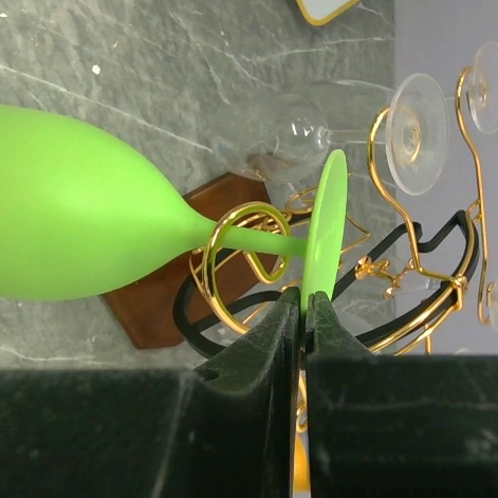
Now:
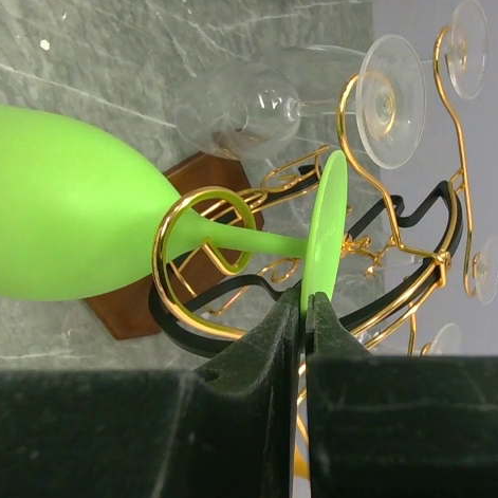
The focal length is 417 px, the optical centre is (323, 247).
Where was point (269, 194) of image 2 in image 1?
[293, 215]
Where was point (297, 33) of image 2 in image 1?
[324, 66]
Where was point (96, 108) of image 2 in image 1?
[136, 128]
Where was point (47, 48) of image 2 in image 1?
[97, 72]
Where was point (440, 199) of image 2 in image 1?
[457, 227]
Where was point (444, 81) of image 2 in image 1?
[465, 117]
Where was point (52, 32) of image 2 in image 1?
[103, 58]
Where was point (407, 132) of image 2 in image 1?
[431, 162]
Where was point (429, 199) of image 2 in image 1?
[447, 227]
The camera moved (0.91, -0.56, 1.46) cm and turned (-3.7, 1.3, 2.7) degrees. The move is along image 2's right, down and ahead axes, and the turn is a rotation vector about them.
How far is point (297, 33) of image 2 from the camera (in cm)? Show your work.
Match in image 1: (324, 66)
Lens distortion: small
With the camera's turn undone = (324, 66) rotated by (3.7, -1.3, -2.7) degrees = (305, 33)
Disparity in x = 305 - 297 = 8 px, too small to triangulate
Depth ≈ 53.5 cm
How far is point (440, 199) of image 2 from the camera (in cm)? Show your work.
Match in image 1: (457, 227)
Lens distortion: small
With the camera's turn undone = (457, 227) rotated by (3.7, -1.3, -2.7) degrees = (446, 194)
Disparity in x = 446 - 440 = 6 px, too small to triangulate
Depth ≈ 67.2 cm
